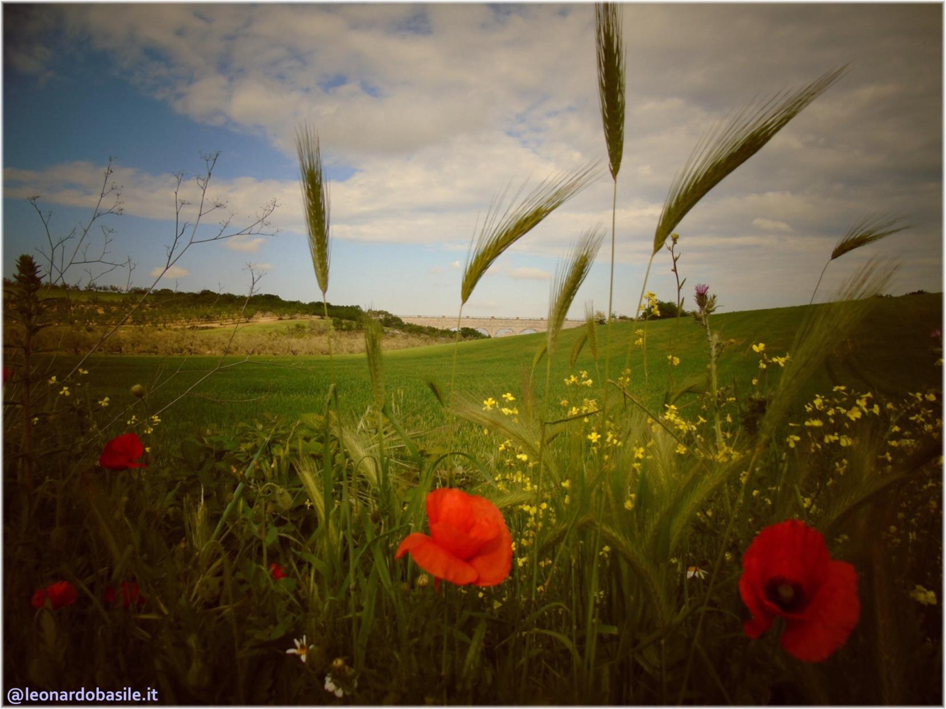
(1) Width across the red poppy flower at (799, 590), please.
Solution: Approx. 0.068m.
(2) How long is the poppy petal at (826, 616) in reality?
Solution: Approx. 0.050m.
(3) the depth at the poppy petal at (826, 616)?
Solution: Approx. 0.263m.
